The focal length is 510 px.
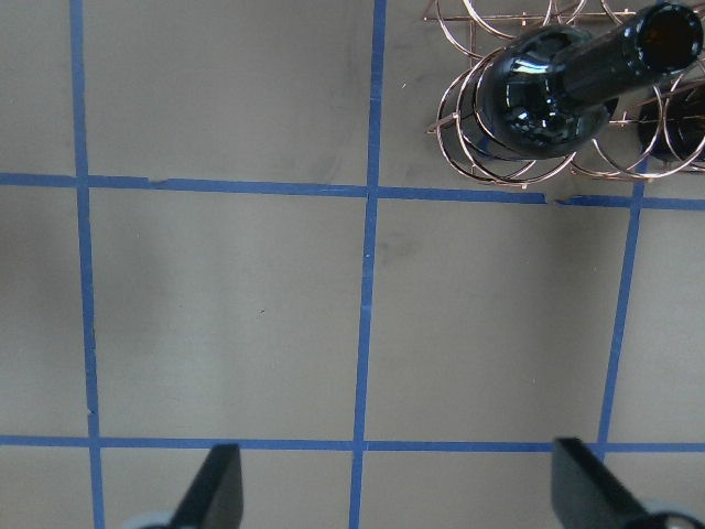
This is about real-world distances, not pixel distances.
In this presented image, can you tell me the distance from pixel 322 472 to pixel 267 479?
0.175ft

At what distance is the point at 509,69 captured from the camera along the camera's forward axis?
27.3cm

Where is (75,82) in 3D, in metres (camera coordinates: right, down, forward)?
(-0.231, -0.146, 0.414)

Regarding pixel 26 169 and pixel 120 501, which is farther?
pixel 120 501

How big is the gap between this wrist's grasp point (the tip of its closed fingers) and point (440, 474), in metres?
0.374

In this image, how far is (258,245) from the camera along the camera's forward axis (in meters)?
0.446

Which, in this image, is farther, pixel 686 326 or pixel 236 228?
pixel 686 326

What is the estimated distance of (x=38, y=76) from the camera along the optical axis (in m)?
0.411

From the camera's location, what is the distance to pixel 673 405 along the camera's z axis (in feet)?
1.623

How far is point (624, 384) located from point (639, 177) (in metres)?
0.228

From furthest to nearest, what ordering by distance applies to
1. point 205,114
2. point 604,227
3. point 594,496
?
point 604,227 → point 205,114 → point 594,496

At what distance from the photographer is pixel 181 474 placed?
1.584 ft

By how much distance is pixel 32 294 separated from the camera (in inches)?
17.49

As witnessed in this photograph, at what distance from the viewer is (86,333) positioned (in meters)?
0.453

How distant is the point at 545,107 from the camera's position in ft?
0.860

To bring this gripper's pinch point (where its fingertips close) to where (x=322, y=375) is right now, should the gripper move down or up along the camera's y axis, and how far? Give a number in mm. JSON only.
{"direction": "down", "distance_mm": 45}

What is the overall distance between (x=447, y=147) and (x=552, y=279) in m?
0.155

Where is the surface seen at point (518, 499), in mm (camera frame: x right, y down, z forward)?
(159, 237, 506)

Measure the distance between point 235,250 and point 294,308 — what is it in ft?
0.240

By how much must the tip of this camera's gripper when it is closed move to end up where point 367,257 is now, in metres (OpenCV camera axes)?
(-0.003, -0.064, 0.293)

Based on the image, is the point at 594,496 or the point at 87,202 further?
the point at 87,202

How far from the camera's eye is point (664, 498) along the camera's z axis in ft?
1.685

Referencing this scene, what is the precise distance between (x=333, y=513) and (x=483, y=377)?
7.81 inches

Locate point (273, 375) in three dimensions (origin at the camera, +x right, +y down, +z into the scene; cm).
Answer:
(-7.9, 10.5, 46.9)

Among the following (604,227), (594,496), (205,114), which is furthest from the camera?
(604,227)

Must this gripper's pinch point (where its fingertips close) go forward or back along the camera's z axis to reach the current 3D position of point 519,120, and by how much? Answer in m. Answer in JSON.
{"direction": "forward", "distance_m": 0.115}

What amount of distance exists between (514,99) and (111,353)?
396 millimetres
